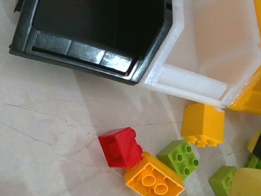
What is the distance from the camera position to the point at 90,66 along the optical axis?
0.233 m

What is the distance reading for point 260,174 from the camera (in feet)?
0.297

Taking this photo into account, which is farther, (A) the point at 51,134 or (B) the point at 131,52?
(B) the point at 131,52

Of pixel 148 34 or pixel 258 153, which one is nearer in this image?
pixel 148 34

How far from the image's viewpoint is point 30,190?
220 mm

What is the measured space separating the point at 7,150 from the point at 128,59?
0.428ft

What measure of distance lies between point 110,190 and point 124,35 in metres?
0.153

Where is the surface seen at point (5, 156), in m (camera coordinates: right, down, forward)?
(-0.102, 0.049, 0.214)

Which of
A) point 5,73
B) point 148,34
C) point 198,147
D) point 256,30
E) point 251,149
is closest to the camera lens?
point 5,73

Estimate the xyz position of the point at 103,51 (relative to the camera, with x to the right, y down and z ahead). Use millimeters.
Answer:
(-24, -41, 232)

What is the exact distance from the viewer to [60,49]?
21.7 cm

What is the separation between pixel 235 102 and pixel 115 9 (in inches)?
6.73

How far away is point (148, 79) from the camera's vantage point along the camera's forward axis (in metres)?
0.260

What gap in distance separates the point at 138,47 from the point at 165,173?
118 millimetres

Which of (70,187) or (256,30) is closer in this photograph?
(70,187)

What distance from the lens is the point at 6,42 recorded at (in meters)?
0.231

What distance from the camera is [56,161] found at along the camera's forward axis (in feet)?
0.780

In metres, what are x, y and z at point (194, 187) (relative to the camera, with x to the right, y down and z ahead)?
(0.070, 0.100, 0.322)

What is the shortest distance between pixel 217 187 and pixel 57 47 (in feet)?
0.793

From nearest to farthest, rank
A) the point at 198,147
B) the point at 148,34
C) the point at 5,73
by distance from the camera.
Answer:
the point at 5,73 → the point at 148,34 → the point at 198,147

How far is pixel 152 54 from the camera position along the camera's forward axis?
247mm

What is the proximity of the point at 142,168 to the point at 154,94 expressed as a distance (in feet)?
0.318

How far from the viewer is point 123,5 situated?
0.295m
